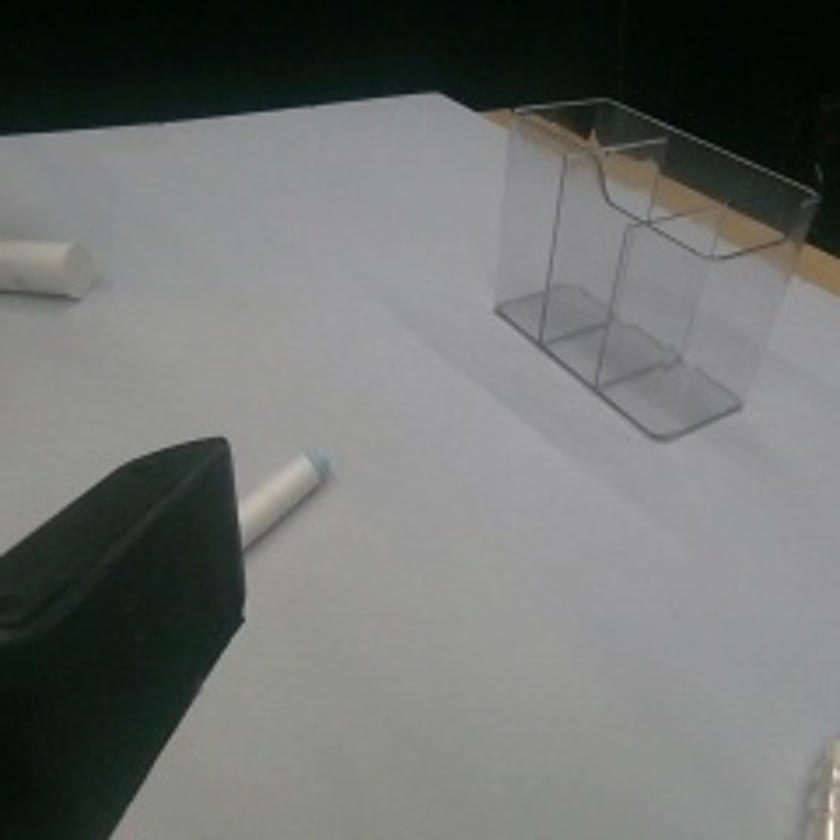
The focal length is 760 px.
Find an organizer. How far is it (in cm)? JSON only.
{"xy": [652, 229], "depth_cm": 28.8}
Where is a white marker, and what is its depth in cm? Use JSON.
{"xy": [302, 474], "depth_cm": 27.2}
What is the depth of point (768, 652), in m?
0.244
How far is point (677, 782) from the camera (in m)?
0.207
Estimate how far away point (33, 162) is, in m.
0.484
